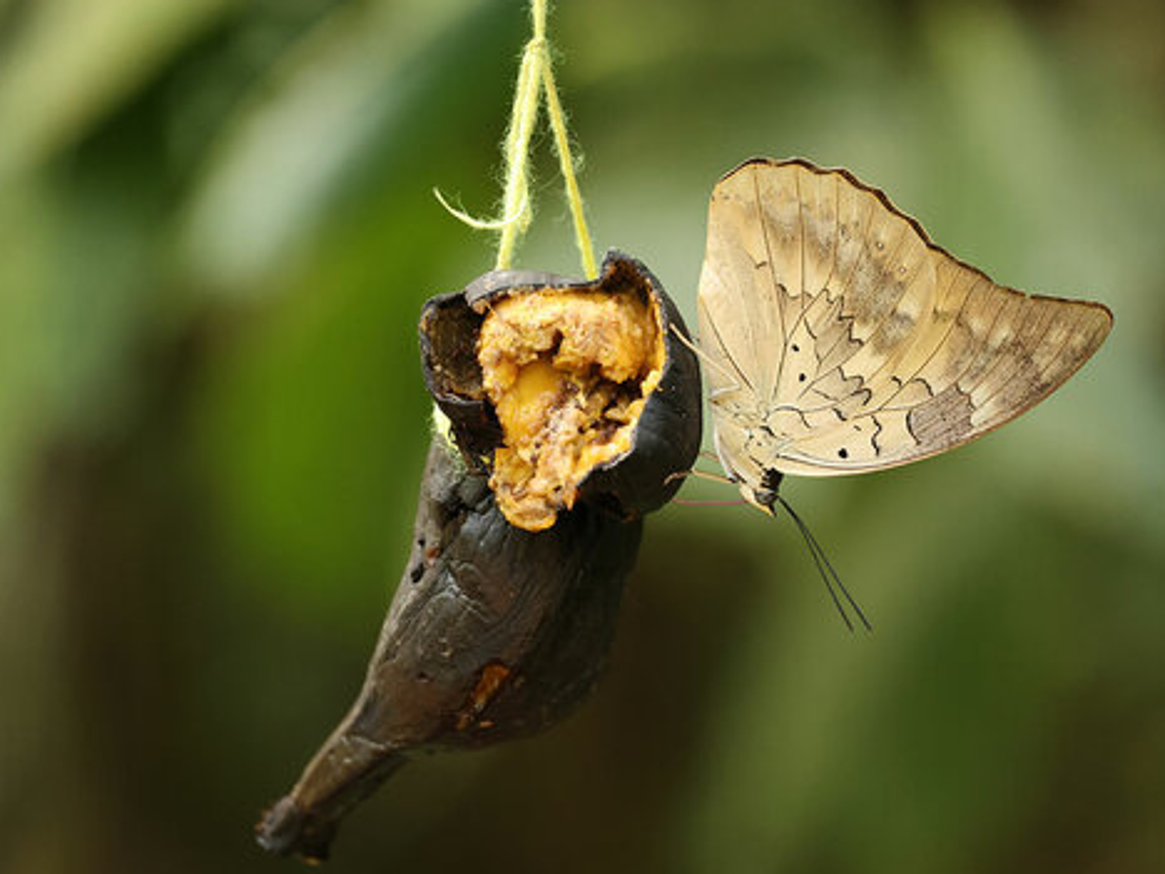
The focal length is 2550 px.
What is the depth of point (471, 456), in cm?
37.7
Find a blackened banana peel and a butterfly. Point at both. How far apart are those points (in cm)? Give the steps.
Blackened banana peel: pixel (531, 556), depth ≈ 37.8 cm
Butterfly: pixel (857, 334), depth ≈ 38.0 cm
Difference across the image ≈ 5.9 cm
Depth difference = 38.0 - 37.8 = 0.2 cm
Straight-line distance = √(difference across the image² + depth difference²) = √(5.9² + 0.2²) = 5.9 cm
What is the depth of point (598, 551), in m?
0.39
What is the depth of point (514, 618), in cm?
37.9
